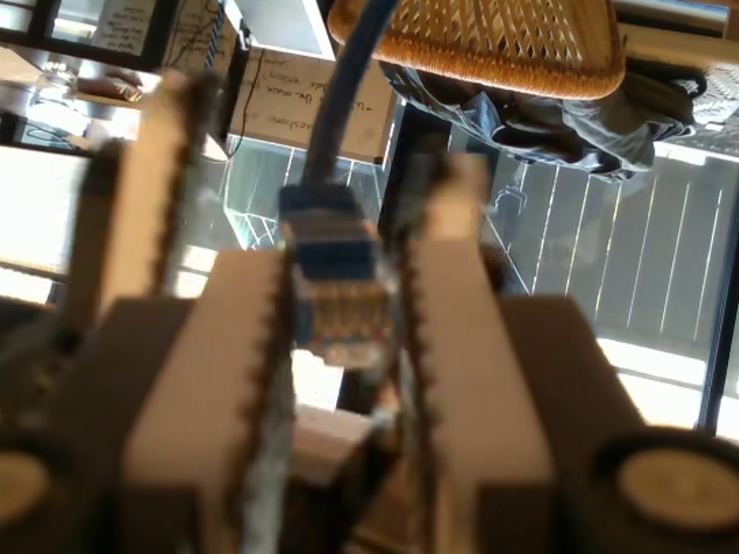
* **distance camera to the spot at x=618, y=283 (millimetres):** 3029
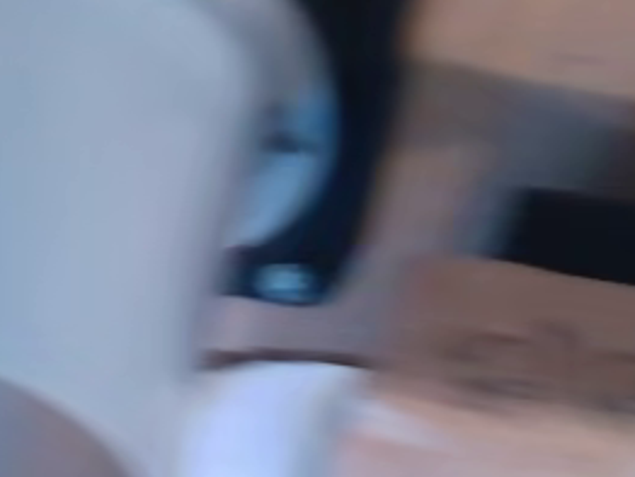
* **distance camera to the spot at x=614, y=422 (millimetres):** 277
